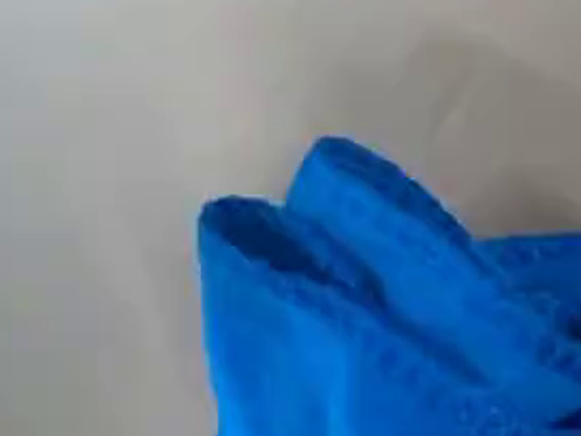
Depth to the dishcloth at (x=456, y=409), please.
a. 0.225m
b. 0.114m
b. 0.114m
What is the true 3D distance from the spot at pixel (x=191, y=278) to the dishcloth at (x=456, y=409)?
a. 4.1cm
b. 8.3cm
b. 8.3cm
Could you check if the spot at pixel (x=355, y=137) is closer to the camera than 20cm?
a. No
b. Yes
b. Yes
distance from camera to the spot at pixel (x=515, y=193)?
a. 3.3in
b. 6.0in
b. 6.0in
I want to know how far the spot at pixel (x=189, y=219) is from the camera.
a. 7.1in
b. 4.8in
a. 7.1in
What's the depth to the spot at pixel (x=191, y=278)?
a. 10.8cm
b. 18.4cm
b. 18.4cm
